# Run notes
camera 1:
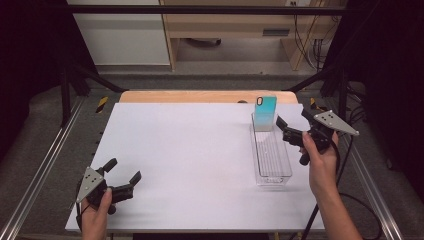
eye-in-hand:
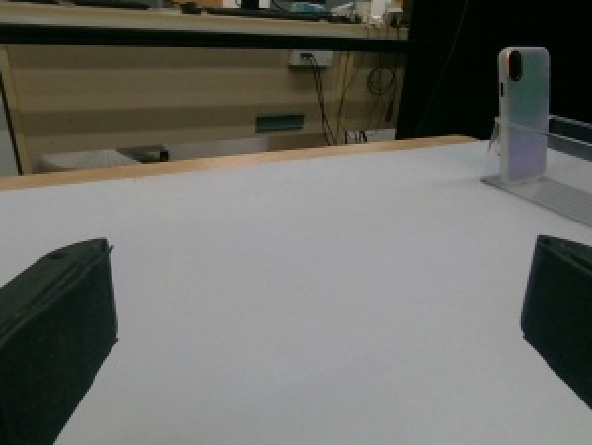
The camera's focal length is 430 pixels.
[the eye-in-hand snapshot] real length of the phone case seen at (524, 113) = 15 cm.
